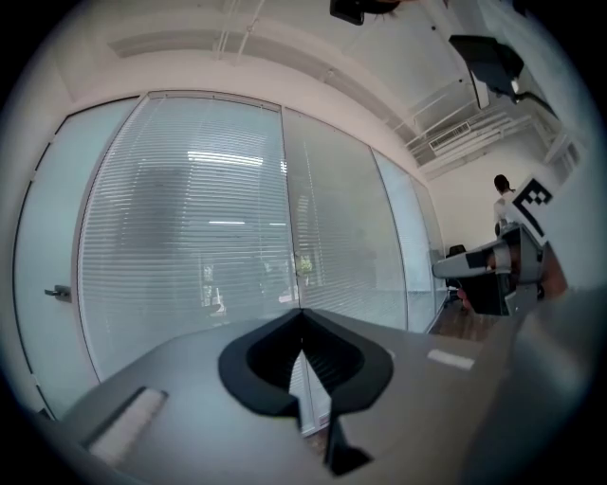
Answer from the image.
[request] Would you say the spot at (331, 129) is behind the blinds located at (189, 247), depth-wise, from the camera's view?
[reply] Yes.
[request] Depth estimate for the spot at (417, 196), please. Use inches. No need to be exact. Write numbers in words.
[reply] Sixty-five inches.
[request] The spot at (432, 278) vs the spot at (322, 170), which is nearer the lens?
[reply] The spot at (322, 170).
